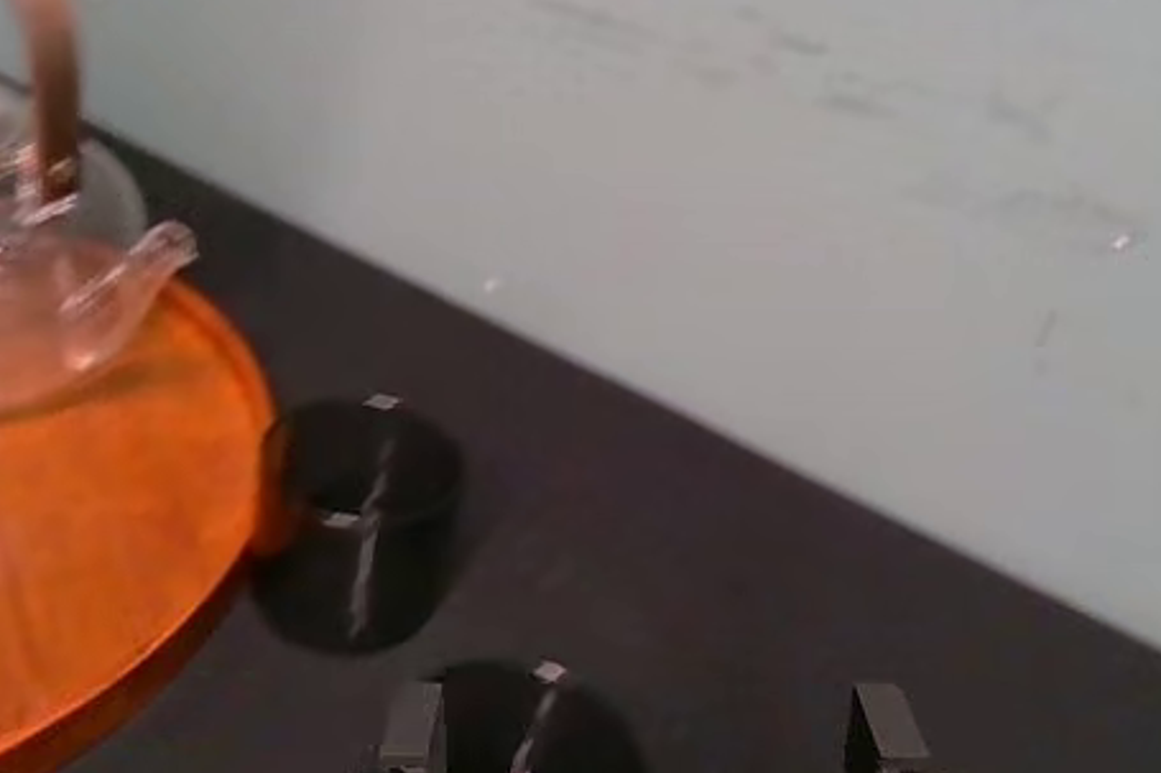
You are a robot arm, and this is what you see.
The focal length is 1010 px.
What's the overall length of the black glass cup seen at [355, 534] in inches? Approximately 3.4 inches.
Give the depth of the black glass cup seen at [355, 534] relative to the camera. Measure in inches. About 11.7 inches from the camera.
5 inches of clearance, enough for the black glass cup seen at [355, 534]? Yep.
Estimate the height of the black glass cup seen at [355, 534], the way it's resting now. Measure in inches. Its top is 2.3 inches up.
